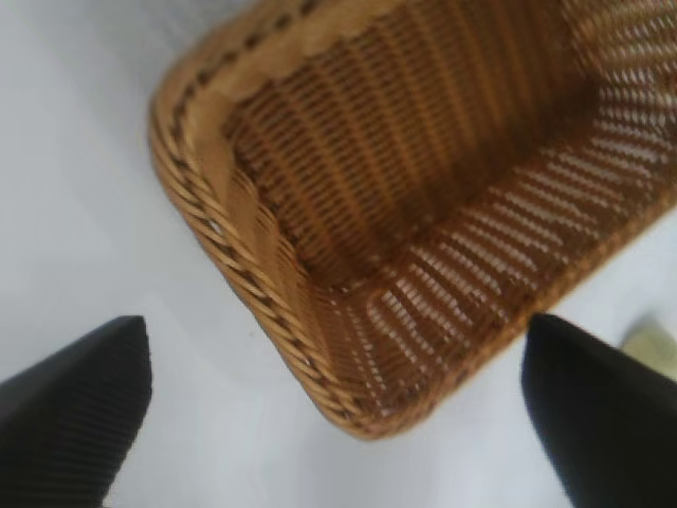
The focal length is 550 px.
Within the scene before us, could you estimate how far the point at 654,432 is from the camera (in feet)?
0.26

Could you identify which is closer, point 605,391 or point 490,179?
point 605,391

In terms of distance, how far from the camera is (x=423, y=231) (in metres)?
0.34

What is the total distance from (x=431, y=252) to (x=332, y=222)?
0.07 metres

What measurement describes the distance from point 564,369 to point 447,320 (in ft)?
0.60

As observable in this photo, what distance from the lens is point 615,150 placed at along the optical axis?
327mm

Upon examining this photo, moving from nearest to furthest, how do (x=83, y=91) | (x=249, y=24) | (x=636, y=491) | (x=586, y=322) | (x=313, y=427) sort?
(x=636, y=491) < (x=249, y=24) < (x=83, y=91) < (x=313, y=427) < (x=586, y=322)

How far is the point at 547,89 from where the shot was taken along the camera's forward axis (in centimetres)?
33.3

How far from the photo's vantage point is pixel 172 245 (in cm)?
29.1

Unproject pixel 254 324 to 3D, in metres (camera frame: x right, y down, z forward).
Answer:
(-0.051, 0.050, 0.319)

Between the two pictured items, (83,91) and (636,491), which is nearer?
(636,491)

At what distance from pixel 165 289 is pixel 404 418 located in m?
0.14

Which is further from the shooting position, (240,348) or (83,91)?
(240,348)

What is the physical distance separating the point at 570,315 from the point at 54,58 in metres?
0.38

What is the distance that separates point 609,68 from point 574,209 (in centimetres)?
9.2

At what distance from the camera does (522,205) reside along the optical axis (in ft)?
1.07

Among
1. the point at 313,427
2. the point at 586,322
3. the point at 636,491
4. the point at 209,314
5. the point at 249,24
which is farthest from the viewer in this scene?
the point at 586,322

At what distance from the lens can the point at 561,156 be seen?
339 mm

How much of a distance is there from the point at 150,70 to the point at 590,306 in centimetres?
35.8

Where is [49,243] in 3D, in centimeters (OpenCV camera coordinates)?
(-14.1, 0.3, 26.5)

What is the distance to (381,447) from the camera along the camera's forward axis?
38.5cm

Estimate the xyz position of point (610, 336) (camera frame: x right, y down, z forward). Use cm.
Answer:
(22.4, 8.1, 45.2)

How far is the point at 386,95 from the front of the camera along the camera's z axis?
11.68 inches
